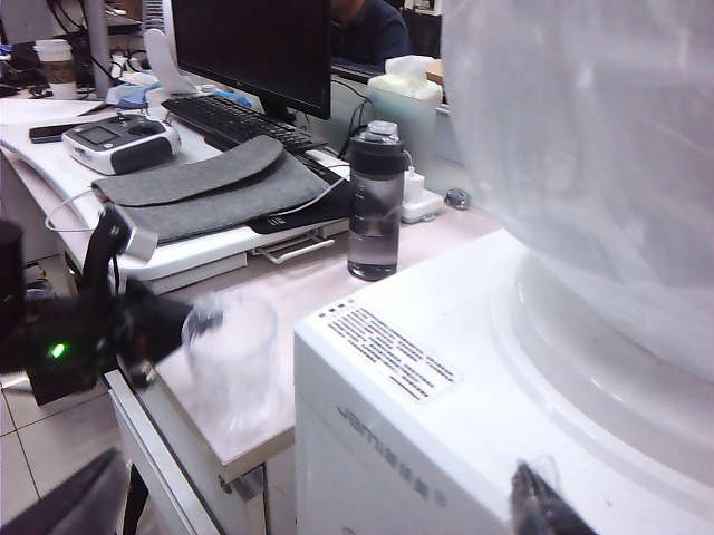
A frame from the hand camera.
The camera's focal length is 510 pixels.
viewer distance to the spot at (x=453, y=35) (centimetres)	20.1
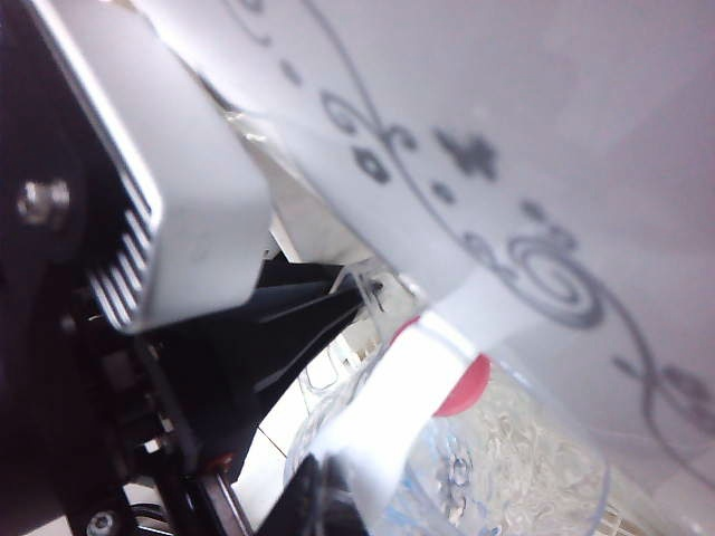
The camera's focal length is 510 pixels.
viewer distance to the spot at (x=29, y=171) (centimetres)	7.2
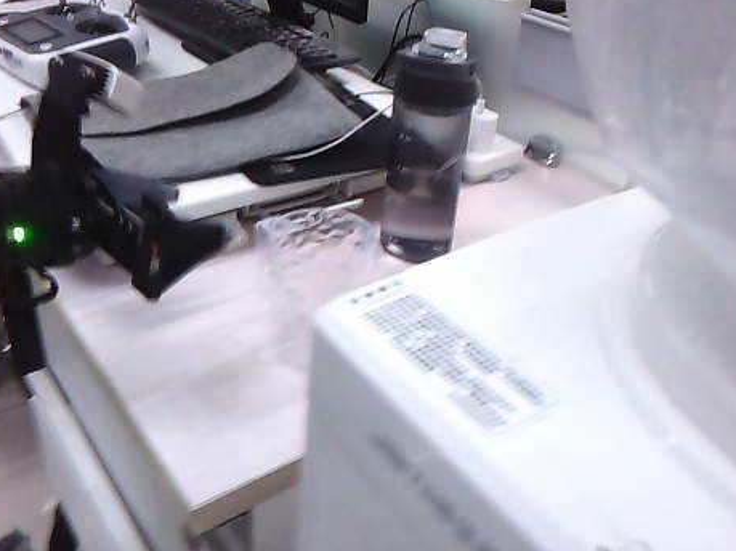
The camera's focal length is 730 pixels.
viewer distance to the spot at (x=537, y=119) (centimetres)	91.0
